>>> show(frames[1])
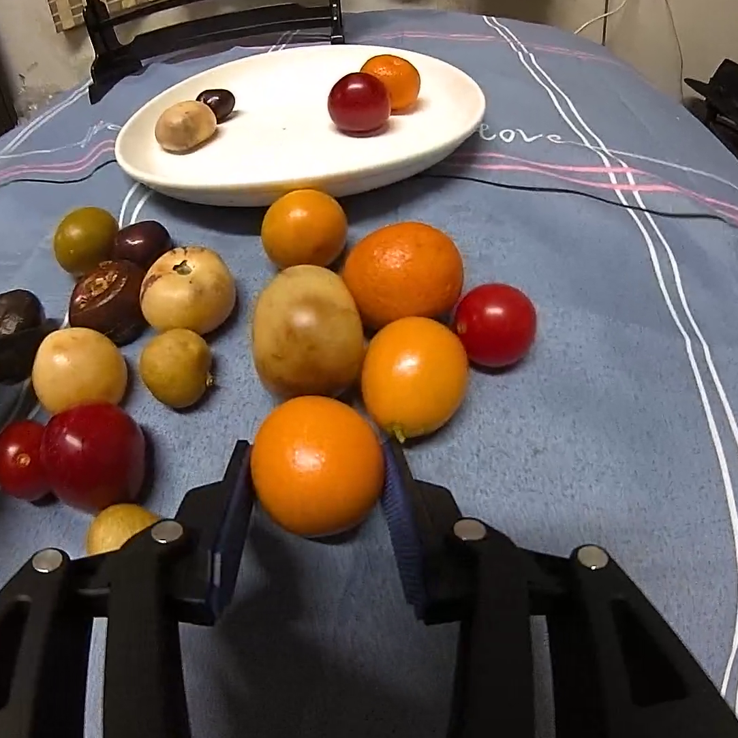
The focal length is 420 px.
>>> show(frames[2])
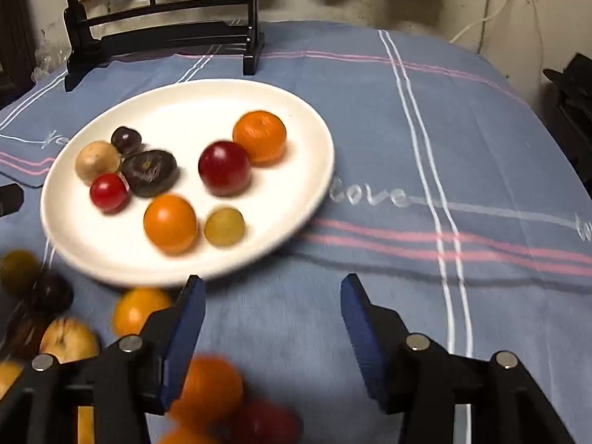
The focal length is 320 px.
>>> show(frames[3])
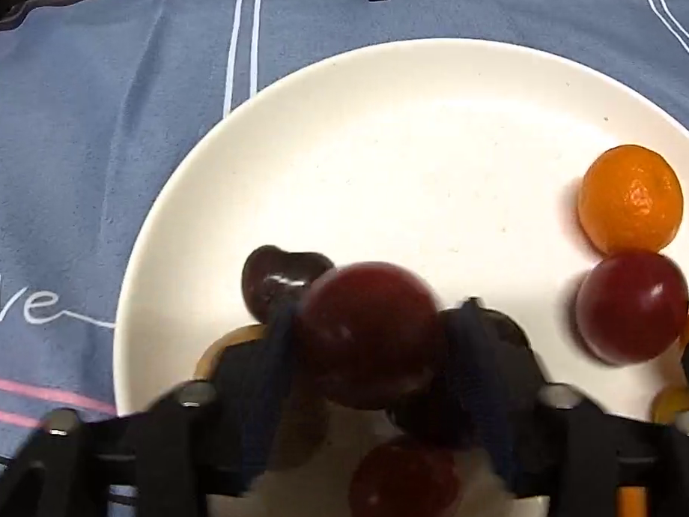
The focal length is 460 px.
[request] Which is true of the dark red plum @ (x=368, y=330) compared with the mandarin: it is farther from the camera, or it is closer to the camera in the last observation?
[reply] closer
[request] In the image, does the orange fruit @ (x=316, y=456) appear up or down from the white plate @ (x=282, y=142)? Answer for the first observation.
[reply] down
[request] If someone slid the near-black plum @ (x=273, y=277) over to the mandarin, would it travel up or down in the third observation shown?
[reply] up
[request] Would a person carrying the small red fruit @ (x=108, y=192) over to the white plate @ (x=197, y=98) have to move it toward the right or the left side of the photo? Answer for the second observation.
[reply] right
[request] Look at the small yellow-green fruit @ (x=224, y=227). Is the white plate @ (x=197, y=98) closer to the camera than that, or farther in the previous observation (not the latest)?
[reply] farther
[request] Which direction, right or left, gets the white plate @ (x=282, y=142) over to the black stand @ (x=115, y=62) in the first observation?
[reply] left
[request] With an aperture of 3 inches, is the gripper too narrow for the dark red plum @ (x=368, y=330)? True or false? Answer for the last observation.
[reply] false
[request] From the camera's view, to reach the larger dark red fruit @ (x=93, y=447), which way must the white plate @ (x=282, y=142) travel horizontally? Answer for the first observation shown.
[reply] left
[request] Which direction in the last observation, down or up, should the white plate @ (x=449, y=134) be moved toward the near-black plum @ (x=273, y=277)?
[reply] down
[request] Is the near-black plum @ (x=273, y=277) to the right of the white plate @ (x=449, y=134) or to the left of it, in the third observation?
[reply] left
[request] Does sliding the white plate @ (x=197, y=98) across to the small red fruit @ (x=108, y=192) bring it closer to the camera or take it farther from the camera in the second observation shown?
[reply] closer
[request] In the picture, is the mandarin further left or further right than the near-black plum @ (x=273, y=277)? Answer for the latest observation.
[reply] right
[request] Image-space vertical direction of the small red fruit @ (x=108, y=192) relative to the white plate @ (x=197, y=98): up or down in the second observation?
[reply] down
